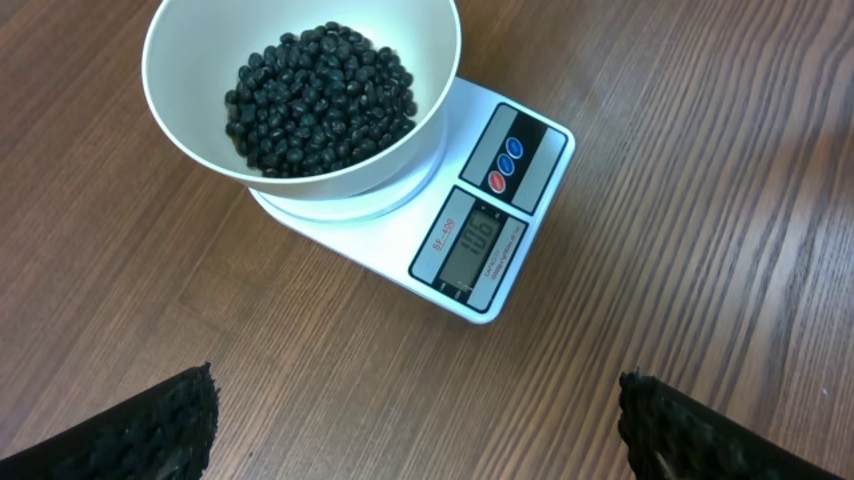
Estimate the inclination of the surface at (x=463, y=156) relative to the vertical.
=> 85 degrees
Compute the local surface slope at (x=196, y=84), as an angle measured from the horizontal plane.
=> 78 degrees
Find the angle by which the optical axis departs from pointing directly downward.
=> 17 degrees
